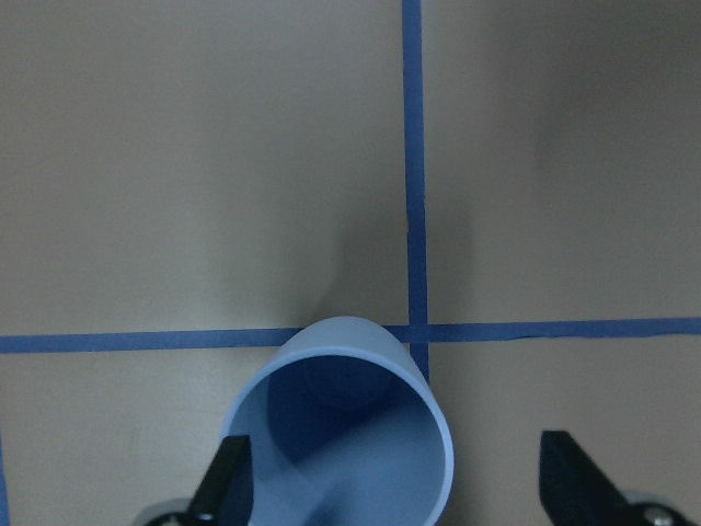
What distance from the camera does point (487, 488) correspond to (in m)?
0.267

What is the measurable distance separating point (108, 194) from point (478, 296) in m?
0.194

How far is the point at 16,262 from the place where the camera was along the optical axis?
26.2 cm

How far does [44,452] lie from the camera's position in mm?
273

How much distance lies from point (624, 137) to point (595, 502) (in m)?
0.193

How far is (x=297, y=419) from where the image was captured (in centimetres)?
23.5

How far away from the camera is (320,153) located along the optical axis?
0.255m

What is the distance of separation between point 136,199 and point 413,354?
0.162 metres

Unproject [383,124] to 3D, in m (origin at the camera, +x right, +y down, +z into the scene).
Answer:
(0.014, -0.069, 0.253)

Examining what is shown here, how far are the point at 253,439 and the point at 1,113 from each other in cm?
21.3

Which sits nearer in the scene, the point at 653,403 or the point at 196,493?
the point at 196,493

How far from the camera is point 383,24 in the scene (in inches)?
9.83

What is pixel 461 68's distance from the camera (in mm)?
247

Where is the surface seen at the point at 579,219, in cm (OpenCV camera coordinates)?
(11.2, -2.1, 25.2)

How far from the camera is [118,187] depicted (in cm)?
25.7

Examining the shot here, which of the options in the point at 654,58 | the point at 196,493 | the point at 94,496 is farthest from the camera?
the point at 94,496

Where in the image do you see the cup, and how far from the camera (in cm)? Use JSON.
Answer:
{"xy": [345, 429], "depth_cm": 24.6}

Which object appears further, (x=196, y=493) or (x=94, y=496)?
(x=94, y=496)
